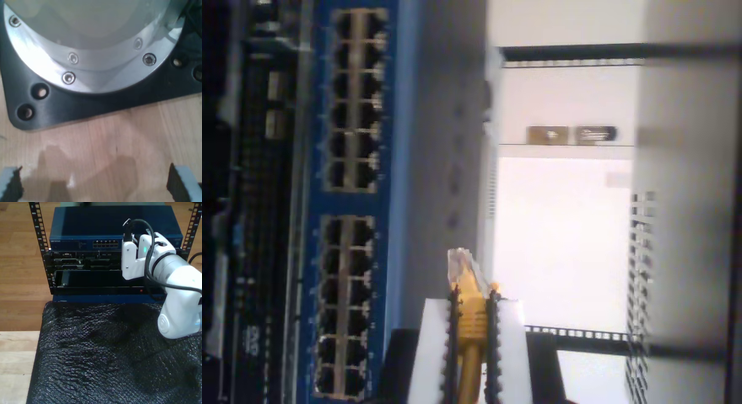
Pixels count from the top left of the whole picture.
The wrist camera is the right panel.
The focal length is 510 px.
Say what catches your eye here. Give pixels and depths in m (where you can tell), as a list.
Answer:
- cable [472, 337]
- blue switch [358, 211]: 0.245 m

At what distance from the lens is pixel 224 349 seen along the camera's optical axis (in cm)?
24.4

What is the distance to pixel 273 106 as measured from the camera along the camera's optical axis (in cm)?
24.3

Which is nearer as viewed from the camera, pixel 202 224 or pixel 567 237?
pixel 202 224

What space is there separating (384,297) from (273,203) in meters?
0.068

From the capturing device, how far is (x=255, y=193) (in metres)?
0.242

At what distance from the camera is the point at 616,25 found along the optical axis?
3.078 ft

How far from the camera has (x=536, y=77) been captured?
1.147 metres

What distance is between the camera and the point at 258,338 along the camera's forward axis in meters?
0.241

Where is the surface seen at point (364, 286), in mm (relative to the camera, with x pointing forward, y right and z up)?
(245, -54, -41)

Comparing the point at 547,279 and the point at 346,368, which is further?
the point at 547,279

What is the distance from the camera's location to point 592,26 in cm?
95.4

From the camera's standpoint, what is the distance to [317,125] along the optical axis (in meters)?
0.248

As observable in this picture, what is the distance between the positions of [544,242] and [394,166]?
94.2 centimetres

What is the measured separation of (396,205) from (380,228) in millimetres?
13

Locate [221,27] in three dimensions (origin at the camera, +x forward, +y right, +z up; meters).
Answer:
(0.245, -0.121, 0.082)

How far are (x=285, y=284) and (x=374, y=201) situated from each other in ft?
0.184
